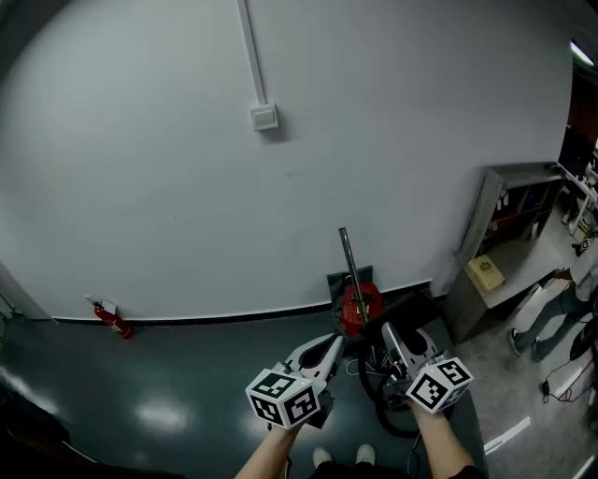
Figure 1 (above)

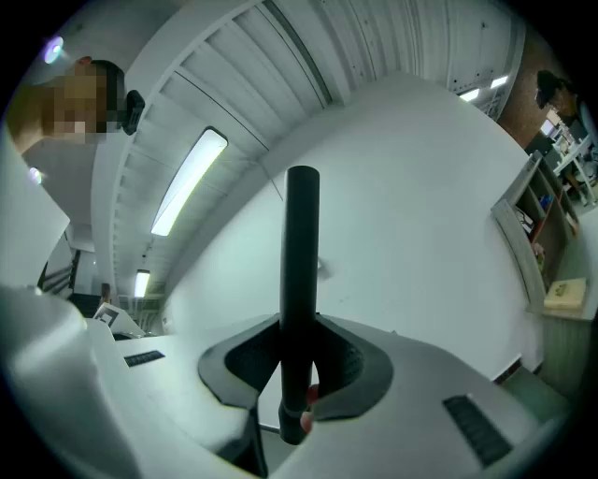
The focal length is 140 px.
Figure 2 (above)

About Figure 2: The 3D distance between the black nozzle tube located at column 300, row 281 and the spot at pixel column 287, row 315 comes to 23 millimetres.
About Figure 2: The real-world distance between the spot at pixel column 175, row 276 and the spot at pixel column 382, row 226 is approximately 3065 millimetres.
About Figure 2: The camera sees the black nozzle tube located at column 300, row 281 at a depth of 78 millimetres.
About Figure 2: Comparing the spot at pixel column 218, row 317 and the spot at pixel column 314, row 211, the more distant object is the spot at pixel column 218, row 317.
